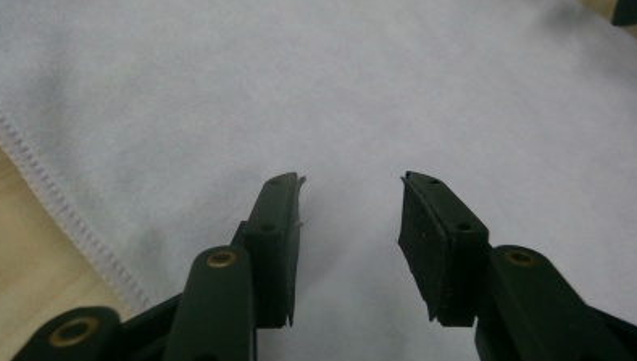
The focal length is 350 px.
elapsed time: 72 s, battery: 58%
Could you estimate how far the towel seen at (339,91) is from the camera? No need to be exact. -> 7 inches.
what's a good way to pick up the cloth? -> pinch it by an edge and lift gently
Any idea how far point (616,160) is from the towel seen at (339,91)? No need to be exact. -> 7 inches.
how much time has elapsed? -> 72 seconds
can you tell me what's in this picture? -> a pale cloth with a stitched edge lies flat on a light wooden surface, with two dark gripper fingers over it.
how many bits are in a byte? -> eight bits
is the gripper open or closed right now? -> it's open
